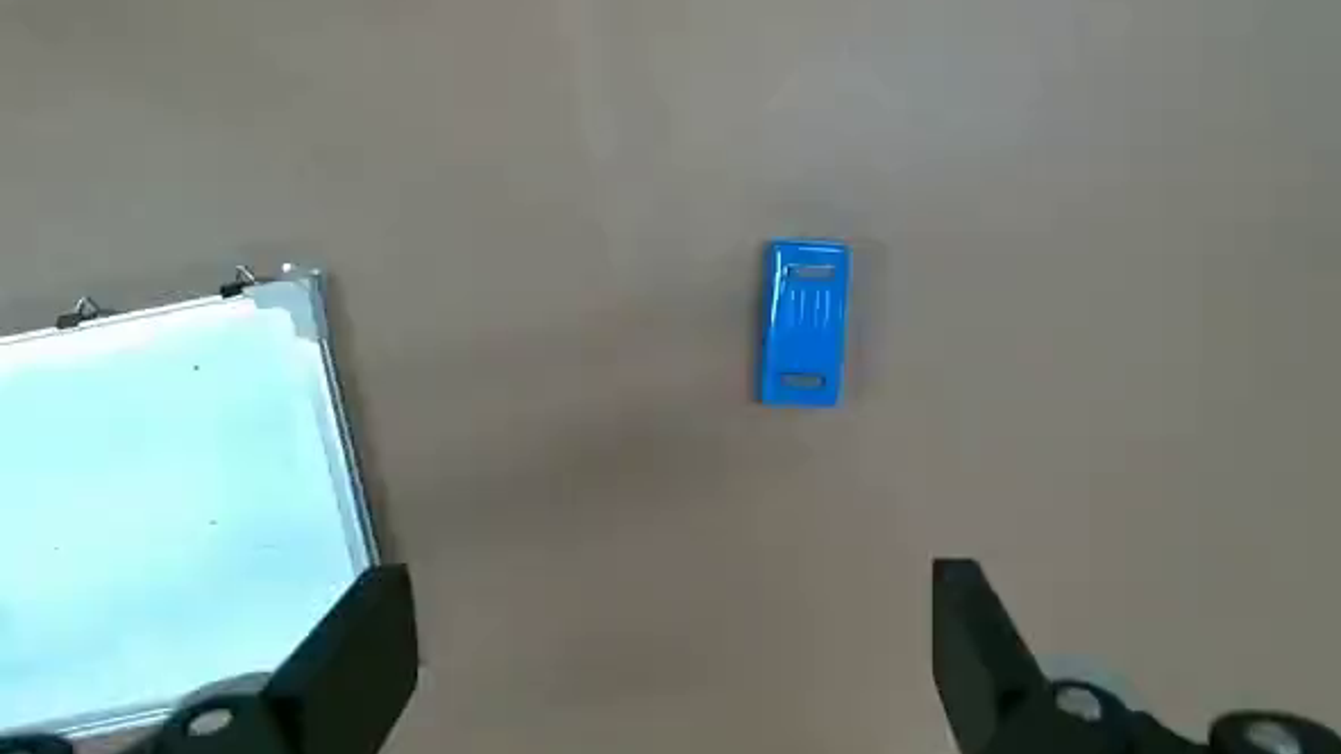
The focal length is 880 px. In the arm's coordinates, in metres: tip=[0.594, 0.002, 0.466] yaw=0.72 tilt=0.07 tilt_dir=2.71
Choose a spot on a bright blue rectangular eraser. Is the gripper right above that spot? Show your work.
Bright blue rectangular eraser: pixel (808, 271)
Going straight down, the gripper lands at: (737, 300)
Error right in the image ~ 0.047 m
Error up in the image ~ 0.022 m
Image right, in the arm's axes = (cos(yaw), sin(yaw)) = (cos(0.72), sin(0.72)) = (0.752, 0.659)
Image up, in the arm's axes = (-sin(yaw), cos(yaw)) = (-0.659, 0.752)
Move = error right * image right + error up * image up = 0.047 * (0.752, 0.659) + 0.022 * (-0.659, 0.752) = (0.021, 0.048) m
New position = tip + move = (0.594, 0.002) + (0.021, 0.048) = (0.615, 0.050) m
Distance to move = sqrt(0.021**2 + 0.048**2) = 0.052 m
Lined up (within 0.02 m)? 0.052 >= 0.02, so no
